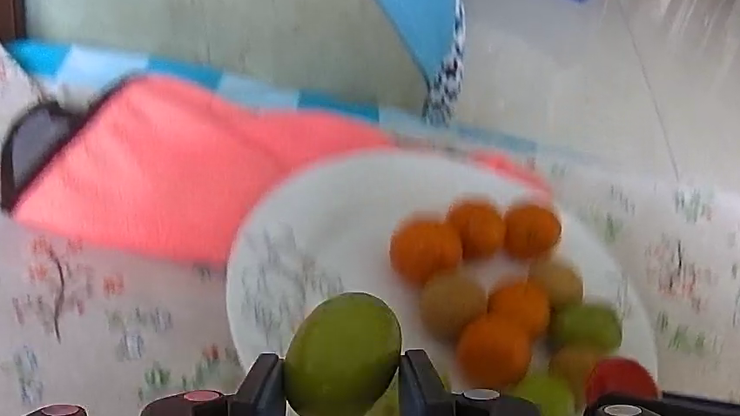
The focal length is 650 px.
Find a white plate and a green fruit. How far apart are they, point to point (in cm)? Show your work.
White plate: pixel (314, 240), depth ≈ 30.2 cm
Green fruit: pixel (344, 354), depth ≈ 13.8 cm
Offset across the image ≈ 2.3 cm
Depth offset = 30.2 - 13.8 = 16.4 cm
Total distance = √(offset across the image² + depth offset²) = √(2.3² + 16.4²) = 16.6 cm
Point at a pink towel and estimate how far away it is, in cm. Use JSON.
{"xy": [170, 165], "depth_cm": 30.9}
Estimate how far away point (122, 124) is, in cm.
31.0
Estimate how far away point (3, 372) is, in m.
0.232
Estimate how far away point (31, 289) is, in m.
0.266
